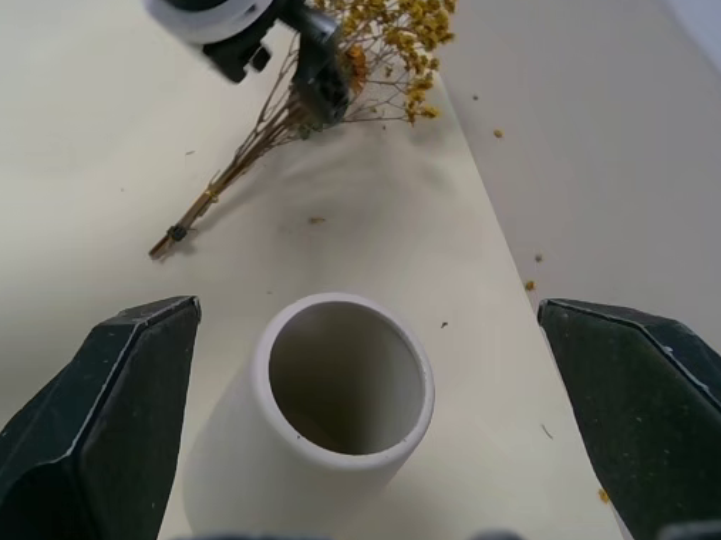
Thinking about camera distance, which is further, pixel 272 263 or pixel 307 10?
pixel 272 263

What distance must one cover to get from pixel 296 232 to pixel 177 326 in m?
0.28

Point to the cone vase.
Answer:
[313,436]

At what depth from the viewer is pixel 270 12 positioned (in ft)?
0.84

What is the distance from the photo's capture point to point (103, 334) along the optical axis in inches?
2.89

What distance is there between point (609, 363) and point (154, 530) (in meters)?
0.07

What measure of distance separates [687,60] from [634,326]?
2.540 ft

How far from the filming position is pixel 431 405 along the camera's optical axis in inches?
7.02

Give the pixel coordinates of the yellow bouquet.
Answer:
(349,49)

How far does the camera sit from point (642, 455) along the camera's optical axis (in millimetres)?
78

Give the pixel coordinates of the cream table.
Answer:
[51,174]

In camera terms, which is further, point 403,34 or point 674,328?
point 403,34

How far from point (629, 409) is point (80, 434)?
7.0 cm

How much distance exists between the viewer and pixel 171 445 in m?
0.09

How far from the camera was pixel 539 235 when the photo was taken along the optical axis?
1.444 ft

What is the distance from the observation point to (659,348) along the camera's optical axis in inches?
2.94

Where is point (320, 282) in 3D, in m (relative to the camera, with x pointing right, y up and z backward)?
(-0.025, -0.007, -0.350)

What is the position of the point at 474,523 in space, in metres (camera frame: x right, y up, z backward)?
(0.058, -0.130, -0.293)

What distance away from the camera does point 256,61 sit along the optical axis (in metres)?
0.29
